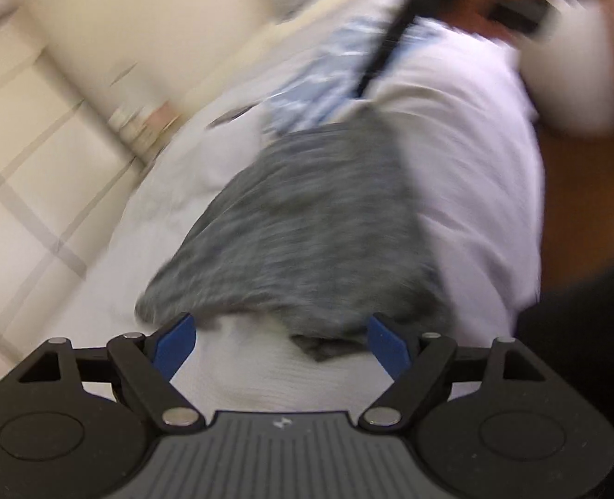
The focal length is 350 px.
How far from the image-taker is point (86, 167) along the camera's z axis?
2087 millimetres

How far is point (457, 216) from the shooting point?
0.24m

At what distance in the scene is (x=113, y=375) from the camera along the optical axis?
7.6 centimetres

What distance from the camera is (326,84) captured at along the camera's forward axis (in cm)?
48.5

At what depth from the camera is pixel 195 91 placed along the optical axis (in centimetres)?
165.1

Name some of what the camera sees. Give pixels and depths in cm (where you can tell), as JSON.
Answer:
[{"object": "folded blue striped garment", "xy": [312, 83]}, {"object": "grey garment", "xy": [307, 235], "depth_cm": 25.5}, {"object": "bed", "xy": [465, 134], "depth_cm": 28.8}]

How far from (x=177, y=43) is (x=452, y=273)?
76.22 inches

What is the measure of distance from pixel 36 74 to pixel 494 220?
294.5 cm

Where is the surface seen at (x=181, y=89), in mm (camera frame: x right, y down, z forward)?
(-732, -946, 1816)

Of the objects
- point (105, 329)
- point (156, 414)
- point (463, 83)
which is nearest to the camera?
point (156, 414)

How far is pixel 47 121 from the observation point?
1.88m

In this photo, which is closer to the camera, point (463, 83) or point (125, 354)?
point (125, 354)

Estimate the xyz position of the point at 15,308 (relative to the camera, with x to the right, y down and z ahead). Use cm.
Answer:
(-183.0, 39.2, 163.1)

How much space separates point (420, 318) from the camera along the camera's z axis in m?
0.19

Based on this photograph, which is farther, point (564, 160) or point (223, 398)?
point (564, 160)

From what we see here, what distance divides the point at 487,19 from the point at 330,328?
0.955 ft

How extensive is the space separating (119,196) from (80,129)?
0.61m

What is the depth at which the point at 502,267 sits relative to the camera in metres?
0.25
